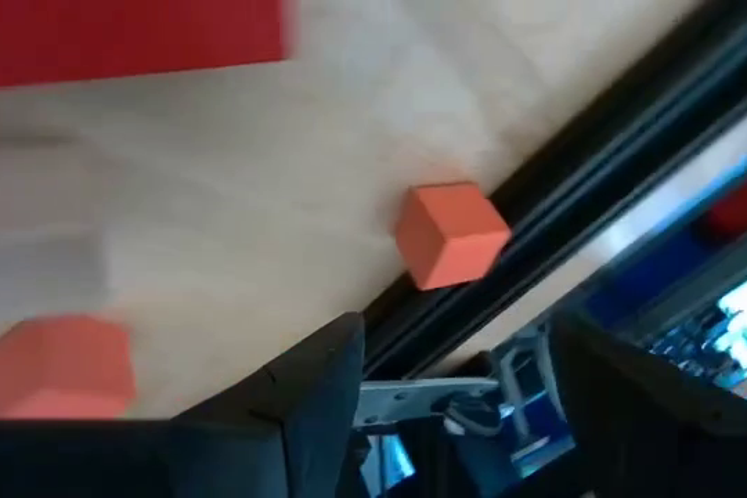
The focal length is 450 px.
Input: A guess about which side of the red block located at 50,372 the small orange cube located at 454,233 is on turned out incorrect. Which side was guessed, right or left?
Output: left
Input: If the photo is cropped starting at the lower edge, would the red block located at 50,372 be removed before the small orange cube located at 454,233?
Output: yes
Input: After turning the printed photo 360 degrees, which side of the small orange cube located at 454,233 is the red block located at 50,372 on, right or left?
Output: left
